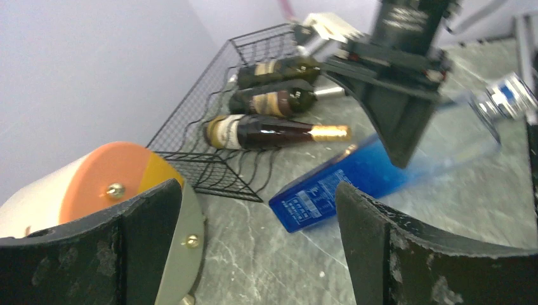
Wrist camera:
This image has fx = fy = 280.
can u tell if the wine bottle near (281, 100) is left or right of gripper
Right.

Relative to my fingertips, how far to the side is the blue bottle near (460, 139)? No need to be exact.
7 inches to the right.

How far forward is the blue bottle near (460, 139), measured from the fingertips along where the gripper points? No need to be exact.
4 inches.

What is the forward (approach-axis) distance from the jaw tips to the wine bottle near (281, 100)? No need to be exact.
14 inches.

